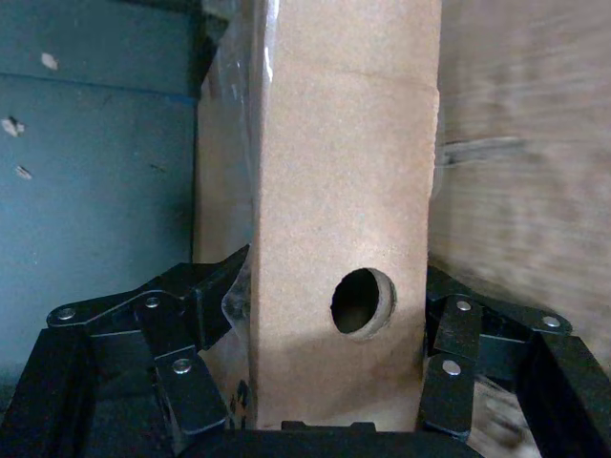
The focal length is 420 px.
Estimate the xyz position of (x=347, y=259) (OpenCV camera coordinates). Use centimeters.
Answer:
(1.1, 0.8, 11.1)

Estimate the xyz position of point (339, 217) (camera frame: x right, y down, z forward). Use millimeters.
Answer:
(9, -3, 110)

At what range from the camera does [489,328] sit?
0.116 m

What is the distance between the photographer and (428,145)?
11.7 centimetres

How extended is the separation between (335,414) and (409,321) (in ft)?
0.107

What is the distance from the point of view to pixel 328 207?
10.9 centimetres

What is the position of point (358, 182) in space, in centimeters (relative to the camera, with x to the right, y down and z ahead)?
(1.4, -1.2, 11.1)

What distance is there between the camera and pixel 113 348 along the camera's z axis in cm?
9.9

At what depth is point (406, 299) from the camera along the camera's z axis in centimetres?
11.8

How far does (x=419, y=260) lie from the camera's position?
0.118m

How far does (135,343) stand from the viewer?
101 mm

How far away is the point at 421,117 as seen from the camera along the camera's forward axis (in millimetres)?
116

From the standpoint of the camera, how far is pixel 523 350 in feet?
0.356
